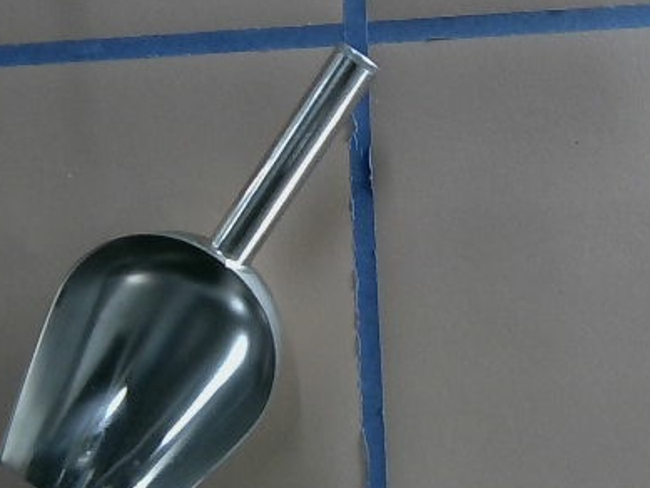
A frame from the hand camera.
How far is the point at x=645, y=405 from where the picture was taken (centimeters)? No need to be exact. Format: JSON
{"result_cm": 33}
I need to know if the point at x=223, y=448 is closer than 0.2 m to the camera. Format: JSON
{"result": false}
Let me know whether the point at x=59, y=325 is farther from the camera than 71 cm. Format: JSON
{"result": false}
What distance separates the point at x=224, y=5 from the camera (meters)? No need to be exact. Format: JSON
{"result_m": 0.35}
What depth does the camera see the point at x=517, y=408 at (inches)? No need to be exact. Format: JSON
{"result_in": 13}
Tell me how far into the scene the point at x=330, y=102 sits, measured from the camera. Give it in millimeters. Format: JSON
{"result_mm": 293}
